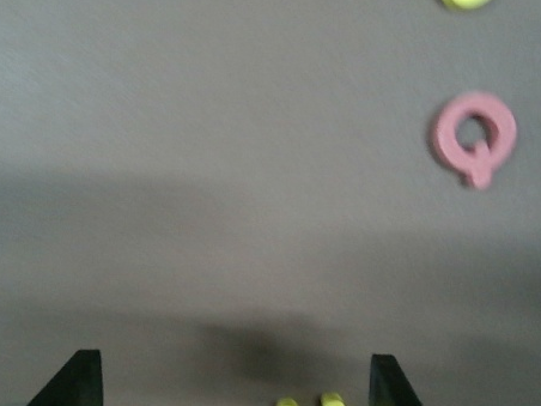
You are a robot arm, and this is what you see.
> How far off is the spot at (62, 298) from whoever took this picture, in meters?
0.206 m.
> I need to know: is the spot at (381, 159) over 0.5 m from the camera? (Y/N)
N.
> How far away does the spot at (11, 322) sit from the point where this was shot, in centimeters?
20.7 cm.
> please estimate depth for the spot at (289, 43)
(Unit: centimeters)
19.6 cm.
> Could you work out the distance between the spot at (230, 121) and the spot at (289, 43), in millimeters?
41 mm.
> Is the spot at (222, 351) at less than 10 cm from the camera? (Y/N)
N.
